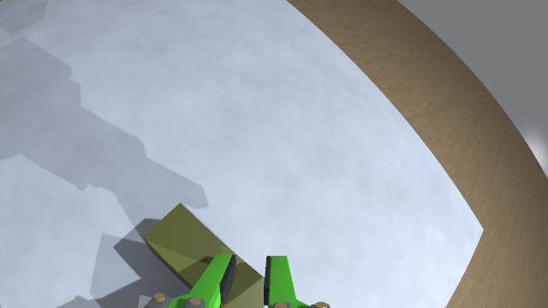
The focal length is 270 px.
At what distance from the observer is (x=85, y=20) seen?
28.2 centimetres

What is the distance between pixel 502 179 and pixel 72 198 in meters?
2.807

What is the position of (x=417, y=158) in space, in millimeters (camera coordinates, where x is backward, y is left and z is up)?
(-338, -200, -7)

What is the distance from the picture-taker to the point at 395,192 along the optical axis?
28.9 cm

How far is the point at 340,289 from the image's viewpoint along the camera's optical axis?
0.208m

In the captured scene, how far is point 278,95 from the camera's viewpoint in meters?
0.311

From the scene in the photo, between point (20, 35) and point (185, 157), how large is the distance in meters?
0.328

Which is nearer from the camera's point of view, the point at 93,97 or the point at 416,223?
the point at 93,97

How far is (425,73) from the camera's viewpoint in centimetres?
227.6

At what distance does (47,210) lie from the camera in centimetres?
16.0

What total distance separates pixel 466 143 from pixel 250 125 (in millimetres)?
2280

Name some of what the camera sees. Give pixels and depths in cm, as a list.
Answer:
- block (196, 254): 15.2 cm

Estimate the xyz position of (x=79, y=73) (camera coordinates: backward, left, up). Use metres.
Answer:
(-0.237, 0.218, 0.091)

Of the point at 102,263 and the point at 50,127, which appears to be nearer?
the point at 102,263

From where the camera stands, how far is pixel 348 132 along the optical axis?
317 mm

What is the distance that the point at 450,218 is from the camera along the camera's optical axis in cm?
30.0

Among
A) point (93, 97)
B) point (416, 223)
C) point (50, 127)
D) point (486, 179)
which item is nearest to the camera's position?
point (50, 127)

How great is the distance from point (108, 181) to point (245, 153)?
5.02 inches
